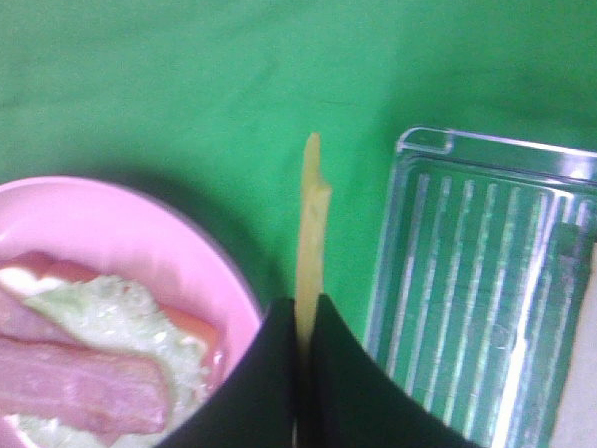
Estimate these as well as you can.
- distance camera to the surface at (595, 305) (inches): 9
- the surface at (298, 205) distance to camera (inches): 10
- the surface at (13, 101) z distance from camera (inches): 11
- d(the surface at (266, 264), the surface at (513, 414)) (inches): 6
- 3D distance between the surface at (45, 229) and the surface at (298, 205) (inches): 6
- the surface at (45, 229) depth (inches): 11
